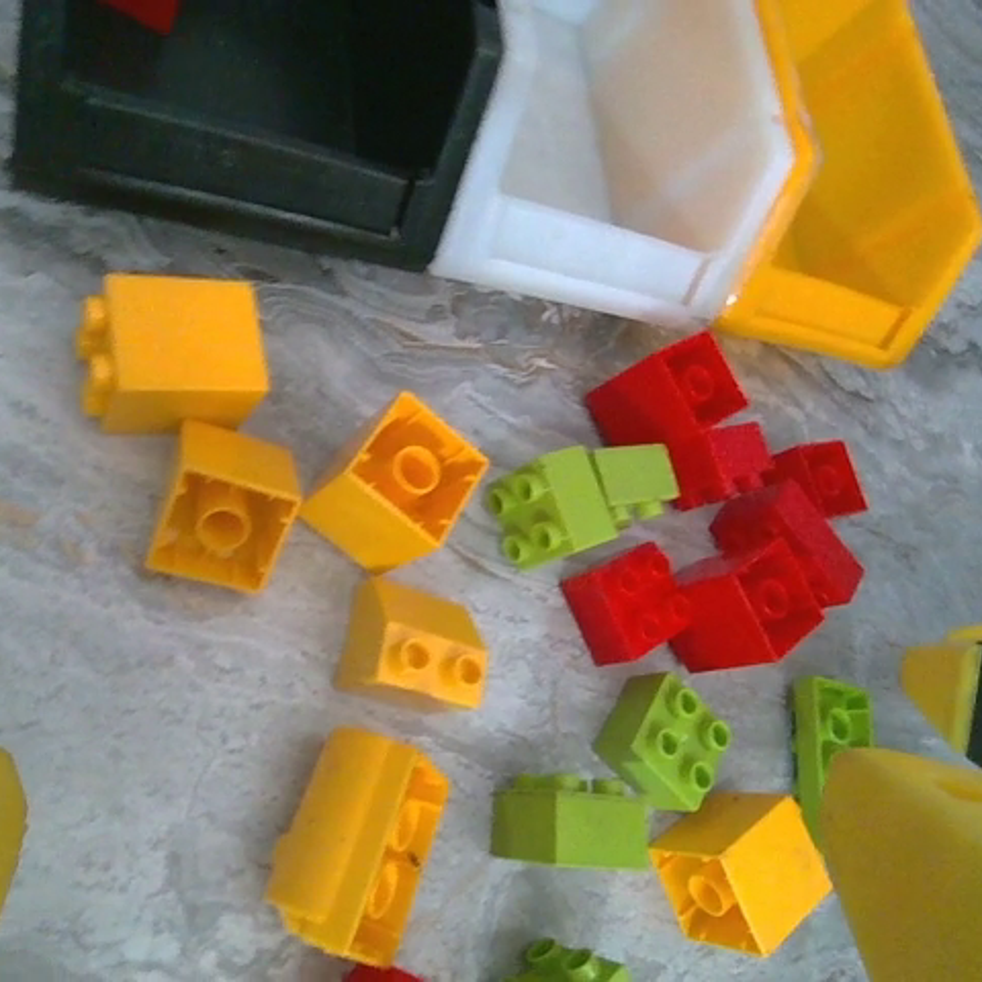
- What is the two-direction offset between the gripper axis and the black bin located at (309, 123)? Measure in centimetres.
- 3.9 cm left, then 6.8 cm up.
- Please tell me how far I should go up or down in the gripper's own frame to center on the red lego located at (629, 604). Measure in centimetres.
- 7.3 cm down.
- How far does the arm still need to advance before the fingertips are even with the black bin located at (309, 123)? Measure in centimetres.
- 23.8 cm.
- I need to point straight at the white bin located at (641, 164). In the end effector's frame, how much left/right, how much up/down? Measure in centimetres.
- 9.2 cm right, then 5.2 cm up.
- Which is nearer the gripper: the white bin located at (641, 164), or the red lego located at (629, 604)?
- The red lego.
